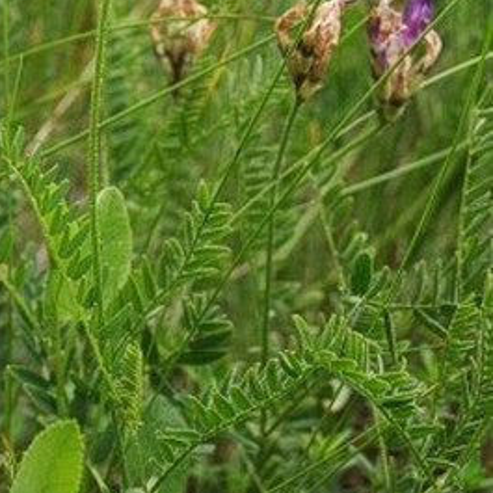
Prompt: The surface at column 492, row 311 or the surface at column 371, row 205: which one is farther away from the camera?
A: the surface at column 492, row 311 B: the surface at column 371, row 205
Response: B

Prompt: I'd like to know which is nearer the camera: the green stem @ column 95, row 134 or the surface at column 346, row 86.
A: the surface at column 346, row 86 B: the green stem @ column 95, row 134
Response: B

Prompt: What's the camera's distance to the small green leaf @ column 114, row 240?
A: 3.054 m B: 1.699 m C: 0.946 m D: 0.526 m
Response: D

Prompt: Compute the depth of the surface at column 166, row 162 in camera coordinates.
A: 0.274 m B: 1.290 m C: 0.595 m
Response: C

